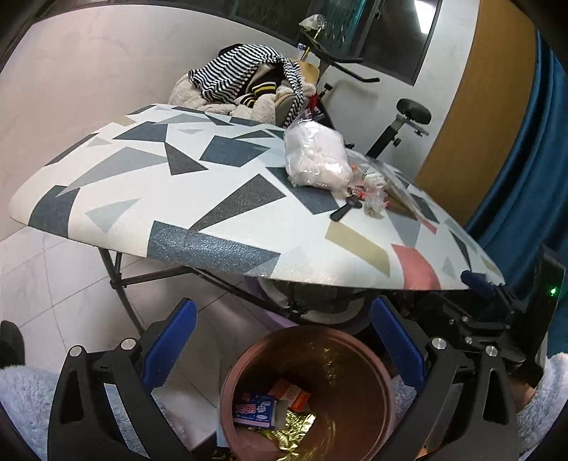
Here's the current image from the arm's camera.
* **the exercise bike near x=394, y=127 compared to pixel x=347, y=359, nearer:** pixel x=347, y=359
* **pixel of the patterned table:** x=142, y=184
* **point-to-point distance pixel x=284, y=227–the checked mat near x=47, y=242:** not in this picture
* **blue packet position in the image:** x=254, y=407
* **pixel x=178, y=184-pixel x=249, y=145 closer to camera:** pixel x=178, y=184
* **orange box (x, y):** x=289, y=392
